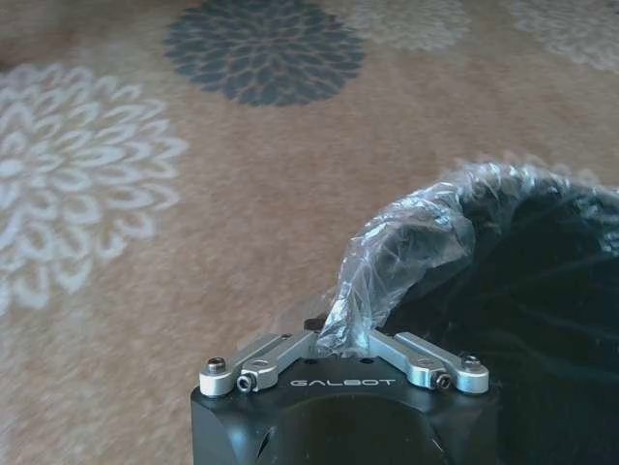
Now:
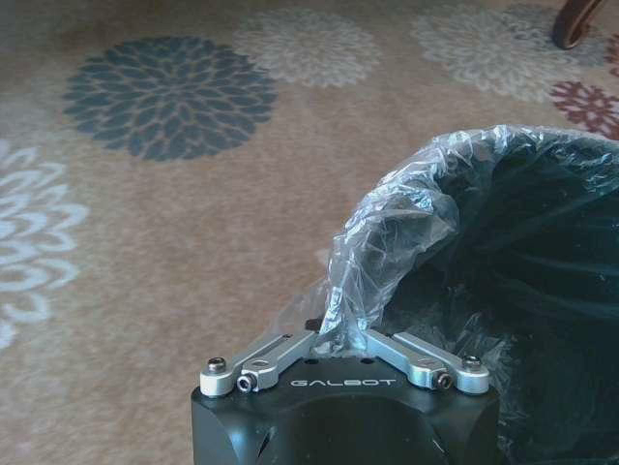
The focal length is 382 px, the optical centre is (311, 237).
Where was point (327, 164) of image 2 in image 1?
[415, 122]
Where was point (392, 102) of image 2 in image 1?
[481, 69]
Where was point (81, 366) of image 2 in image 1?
[184, 281]
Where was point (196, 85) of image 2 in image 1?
[287, 39]
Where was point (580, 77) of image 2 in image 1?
out of view
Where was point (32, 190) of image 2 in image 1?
[138, 122]
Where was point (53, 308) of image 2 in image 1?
[158, 227]
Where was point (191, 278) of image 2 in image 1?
[283, 214]
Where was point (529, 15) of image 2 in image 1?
out of view
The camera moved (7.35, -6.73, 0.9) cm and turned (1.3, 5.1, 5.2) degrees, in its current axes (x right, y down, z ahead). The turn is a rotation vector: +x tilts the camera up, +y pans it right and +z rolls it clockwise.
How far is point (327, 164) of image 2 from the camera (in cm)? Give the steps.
Match in image 1: (415, 122)
Lens distortion: small
Without the rotation = (415, 122) rotated by (-1.3, -5.1, -5.2) degrees = (369, 126)
Disparity in x = 369 - 327 = 42 px
Pixels from centre = 369 - 311 = 58 px
Depth = (focal length × move right - pixels from centre × move ahead) / disparity = (382 × 7.35 - 58 × 0.9) / 42 = (2807.7 - 52.2) / 42 = 2755.5 / 42 = 65.6 cm
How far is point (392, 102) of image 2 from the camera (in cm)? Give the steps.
Match in image 1: (481, 69)
Lens distortion: small
Without the rotation = (481, 69) rotated by (-1.3, -5.1, -5.2) degrees = (426, 72)
Disparity in x = 426 - 392 = 34 px
Pixels from centre = 426 - 311 = 115 px
Depth = (focal length × move right - pixels from centre × move ahead) / disparity = (382 × 7.35 - 115 × 0.9) / 34 = (2807.7 - 103.5) / 34 = 2704.2 / 34 = 79.5 cm
